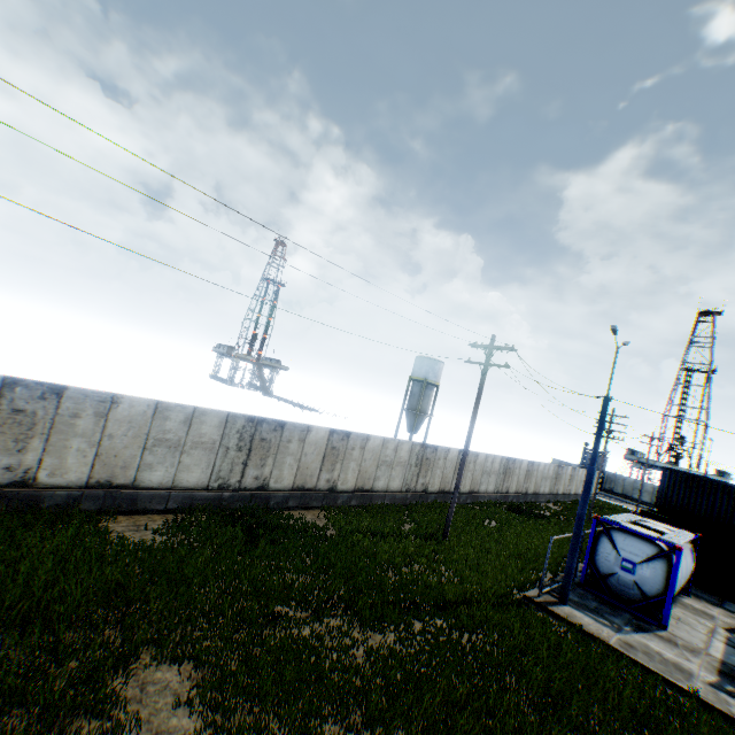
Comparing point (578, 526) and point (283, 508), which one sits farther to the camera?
point (283, 508)

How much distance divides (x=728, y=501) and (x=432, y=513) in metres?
19.3

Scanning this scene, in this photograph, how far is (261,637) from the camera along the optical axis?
25.4ft

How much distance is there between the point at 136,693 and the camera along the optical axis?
6.10 m

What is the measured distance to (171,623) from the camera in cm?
758

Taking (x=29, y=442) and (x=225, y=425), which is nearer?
(x=29, y=442)

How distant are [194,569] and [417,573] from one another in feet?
23.2

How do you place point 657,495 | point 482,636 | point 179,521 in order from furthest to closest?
point 657,495 → point 179,521 → point 482,636

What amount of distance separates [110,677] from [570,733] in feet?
28.9

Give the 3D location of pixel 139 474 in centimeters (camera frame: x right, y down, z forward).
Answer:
(-744, 350, 1199)

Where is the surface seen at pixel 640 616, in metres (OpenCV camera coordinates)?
(10.49, 9.57, 14.14)

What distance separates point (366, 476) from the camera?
62.0 feet

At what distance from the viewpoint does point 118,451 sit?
1153cm

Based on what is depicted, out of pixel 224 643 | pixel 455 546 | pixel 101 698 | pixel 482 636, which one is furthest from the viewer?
pixel 455 546

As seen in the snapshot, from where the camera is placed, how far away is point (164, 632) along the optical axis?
7531 mm

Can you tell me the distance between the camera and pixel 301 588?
10.1m

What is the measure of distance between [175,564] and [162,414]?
4.97 meters

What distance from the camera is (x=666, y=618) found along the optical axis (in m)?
13.6

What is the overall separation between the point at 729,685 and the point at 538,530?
12.1 meters

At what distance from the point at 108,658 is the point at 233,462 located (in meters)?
7.94

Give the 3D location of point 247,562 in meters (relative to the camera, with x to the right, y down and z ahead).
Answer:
(-3.59, 5.83, 11.00)

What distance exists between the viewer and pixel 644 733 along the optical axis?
7910mm

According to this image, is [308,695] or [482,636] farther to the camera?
[482,636]
